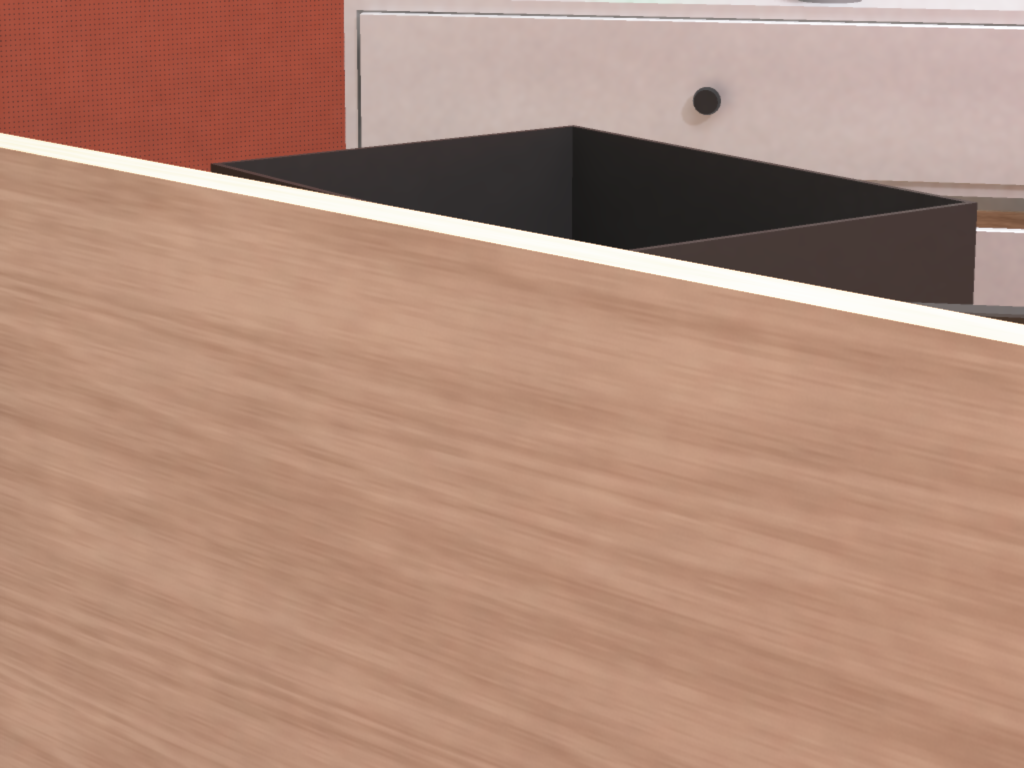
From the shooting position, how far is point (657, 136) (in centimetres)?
266.8

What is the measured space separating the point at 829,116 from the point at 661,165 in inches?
31.74

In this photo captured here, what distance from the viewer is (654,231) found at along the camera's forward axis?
187.5 cm

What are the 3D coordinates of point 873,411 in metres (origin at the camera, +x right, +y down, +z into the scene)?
(0.096, 0.007, 0.718)

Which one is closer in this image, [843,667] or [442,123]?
[843,667]

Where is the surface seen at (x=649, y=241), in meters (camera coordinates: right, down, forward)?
(0.096, -0.099, 1.881)

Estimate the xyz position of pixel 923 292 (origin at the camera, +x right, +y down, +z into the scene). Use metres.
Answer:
(0.246, -0.055, 1.615)

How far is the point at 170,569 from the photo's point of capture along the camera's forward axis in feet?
3.160

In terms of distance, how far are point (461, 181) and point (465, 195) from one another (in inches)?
0.42

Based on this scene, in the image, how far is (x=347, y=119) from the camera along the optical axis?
2737 mm

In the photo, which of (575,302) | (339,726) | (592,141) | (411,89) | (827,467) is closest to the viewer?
(827,467)

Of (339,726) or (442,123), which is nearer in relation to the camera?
(339,726)

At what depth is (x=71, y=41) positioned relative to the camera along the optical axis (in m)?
4.308

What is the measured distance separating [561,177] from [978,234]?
662mm

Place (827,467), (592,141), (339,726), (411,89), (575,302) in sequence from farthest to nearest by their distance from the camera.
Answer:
(411,89) → (592,141) → (339,726) → (575,302) → (827,467)

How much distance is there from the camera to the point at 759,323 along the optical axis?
742 mm

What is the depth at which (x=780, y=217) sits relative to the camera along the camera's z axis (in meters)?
1.767

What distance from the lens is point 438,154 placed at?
187.0 cm

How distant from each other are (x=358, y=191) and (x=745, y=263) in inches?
15.57

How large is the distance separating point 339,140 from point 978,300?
228.2cm

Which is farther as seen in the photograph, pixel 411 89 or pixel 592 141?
pixel 411 89

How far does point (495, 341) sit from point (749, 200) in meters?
0.988

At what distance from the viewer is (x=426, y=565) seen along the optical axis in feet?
2.825
